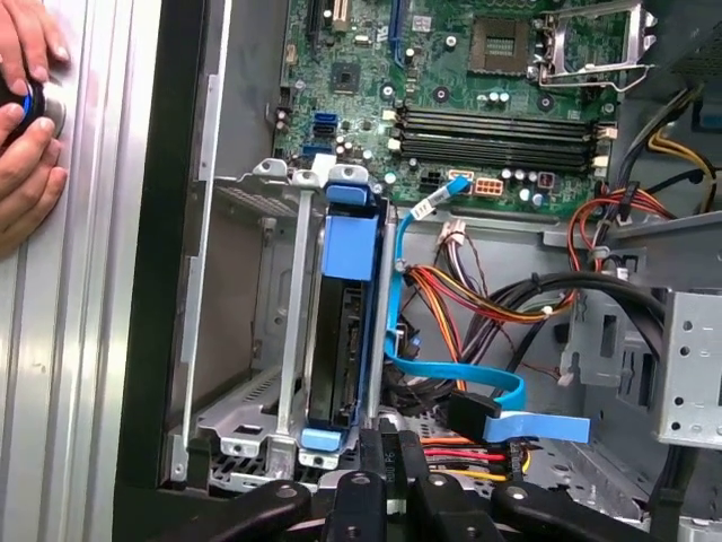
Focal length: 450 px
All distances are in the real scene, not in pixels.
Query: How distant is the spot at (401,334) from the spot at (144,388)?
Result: Approximately 172 mm.
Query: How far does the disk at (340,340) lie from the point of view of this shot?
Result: Approximately 195 mm.
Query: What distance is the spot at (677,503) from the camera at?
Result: Approximately 168 mm.
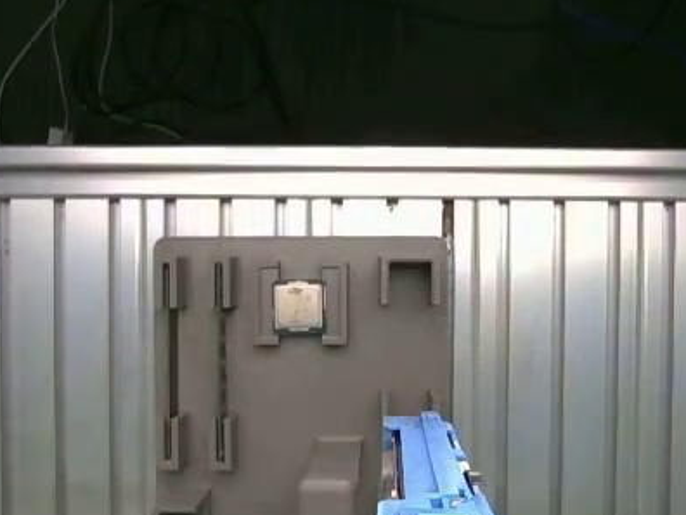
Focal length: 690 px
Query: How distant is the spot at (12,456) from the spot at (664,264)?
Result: Approximately 489 mm.
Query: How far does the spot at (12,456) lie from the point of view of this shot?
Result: Approximately 499 mm.
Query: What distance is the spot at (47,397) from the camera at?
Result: Approximately 499 mm.
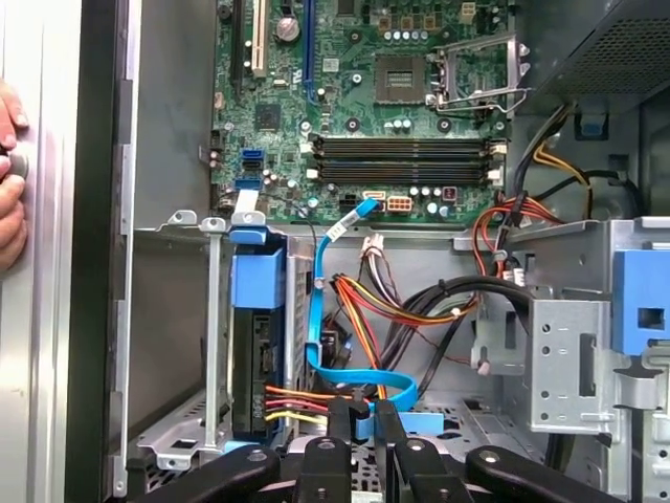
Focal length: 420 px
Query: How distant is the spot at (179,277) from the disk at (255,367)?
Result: Approximately 132 mm.
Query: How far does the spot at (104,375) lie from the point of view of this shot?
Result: Approximately 194 mm.
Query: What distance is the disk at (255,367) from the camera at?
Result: Approximately 208 mm.
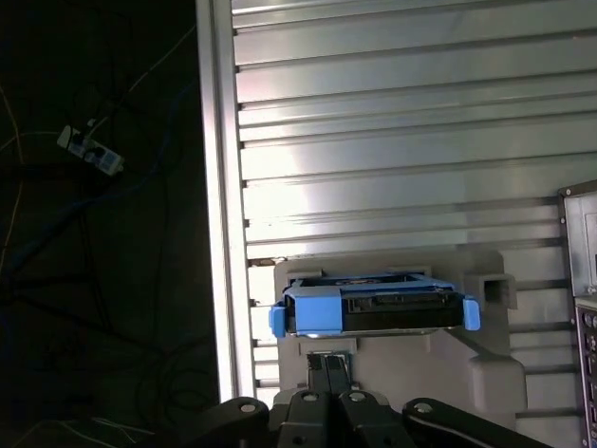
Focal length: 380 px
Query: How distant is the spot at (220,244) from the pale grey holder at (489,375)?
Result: Approximately 259 mm.
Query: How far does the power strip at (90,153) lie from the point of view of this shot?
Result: Approximately 1247 mm.
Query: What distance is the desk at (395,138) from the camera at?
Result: Approximately 371 mm.
